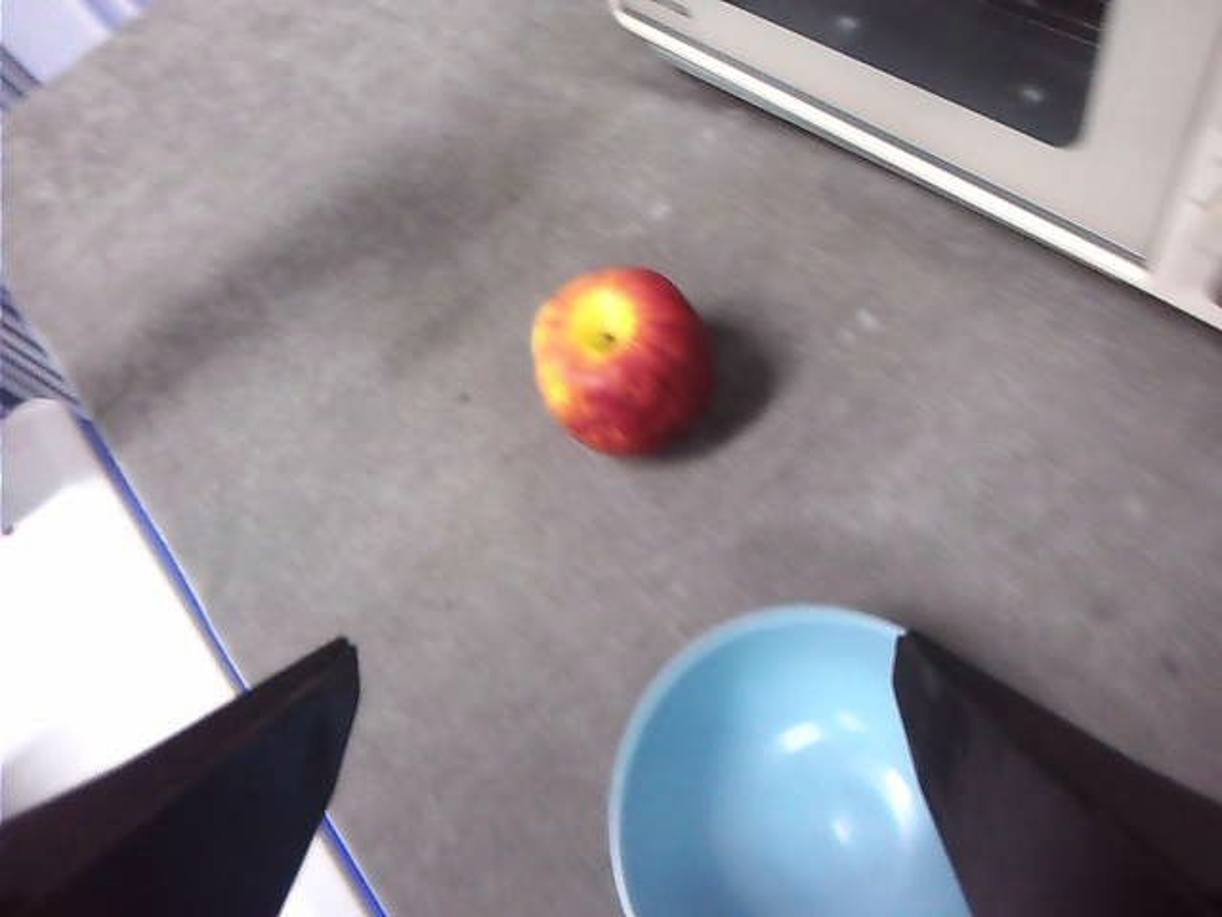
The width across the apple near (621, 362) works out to 71 millimeters.
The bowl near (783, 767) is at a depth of 293 millimeters.
